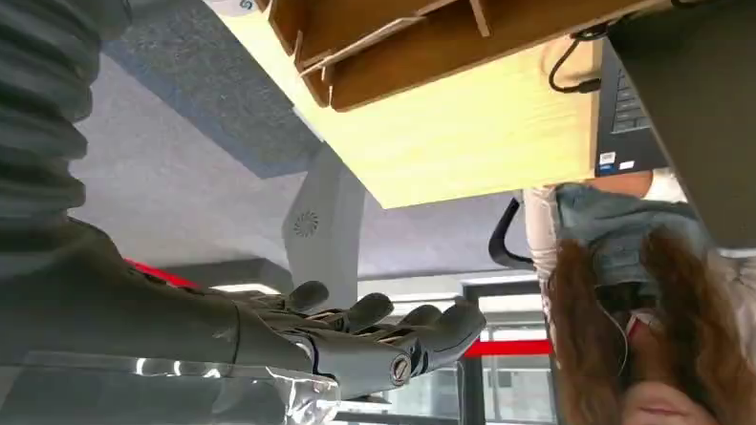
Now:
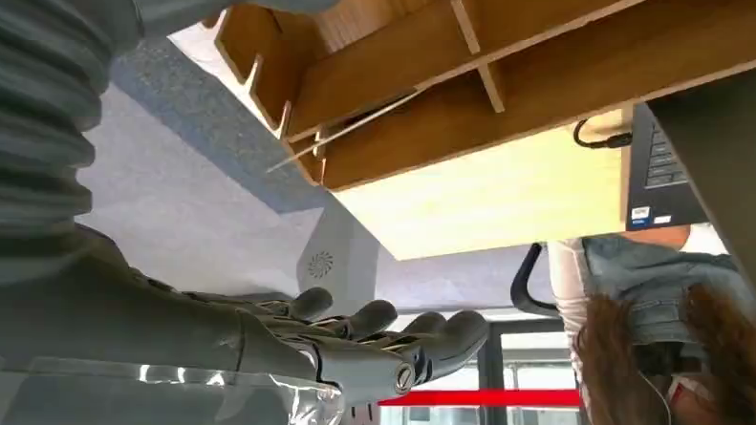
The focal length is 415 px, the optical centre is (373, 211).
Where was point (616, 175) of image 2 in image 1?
[587, 120]
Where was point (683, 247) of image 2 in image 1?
[646, 196]
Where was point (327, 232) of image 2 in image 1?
[312, 193]
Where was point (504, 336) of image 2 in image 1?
[481, 299]
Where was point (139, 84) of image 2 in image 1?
[116, 42]
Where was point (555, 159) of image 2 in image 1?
[532, 104]
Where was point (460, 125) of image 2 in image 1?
[451, 49]
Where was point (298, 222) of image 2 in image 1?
[282, 185]
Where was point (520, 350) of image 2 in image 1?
[497, 313]
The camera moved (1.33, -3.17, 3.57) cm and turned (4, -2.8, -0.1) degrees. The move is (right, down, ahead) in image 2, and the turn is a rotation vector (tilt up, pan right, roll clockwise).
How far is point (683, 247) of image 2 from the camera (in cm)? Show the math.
Match in image 1: (646, 196)
Lens distortion: small
Corrected for the turn = (646, 196) rotated by (-4, 2.8, 0.1) degrees = (676, 225)
Disparity in y = 225 - 247 = -22 px
Pixels from centre = 225 - 211 = 14 px
Depth = (focal length × move down - pixels from centre × move ahead) / disparity = (415 × (-3.17) - 14 × 3.57) / (-22) = (-1315.55 - 49.98) / (-22) = -1365.53 / (-22) = 62.1 cm
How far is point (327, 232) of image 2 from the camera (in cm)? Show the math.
Match in image 1: (312, 193)
Lens distortion: small
Corrected for the turn = (312, 193) rotated by (-4, 2.8, 0.1) degrees = (333, 222)
Disparity in y = 222 - 232 = -10 px
Pixels from centre = 222 - 211 = 11 px
Depth = (focal length × move down - pixels from centre × move ahead) / disparity = (415 × (-3.17) - 11 × 3.57) / (-10) = (-1315.55 - 39.27) / (-10) = -1354.82 / (-10) = 135.5 cm
